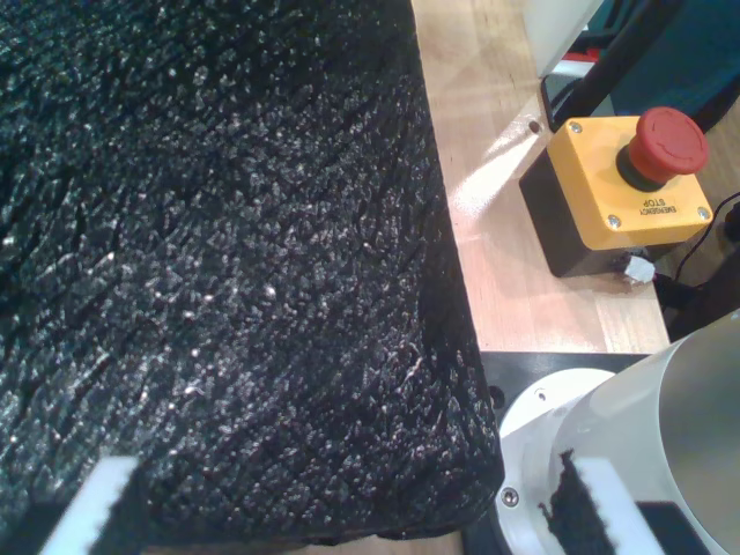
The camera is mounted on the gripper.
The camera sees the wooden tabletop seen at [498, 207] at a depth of sixteen inches.
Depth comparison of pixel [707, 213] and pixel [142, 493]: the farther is pixel [707, 213].
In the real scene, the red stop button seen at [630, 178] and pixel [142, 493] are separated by twelve inches, point to point.
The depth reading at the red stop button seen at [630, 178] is fourteen inches.
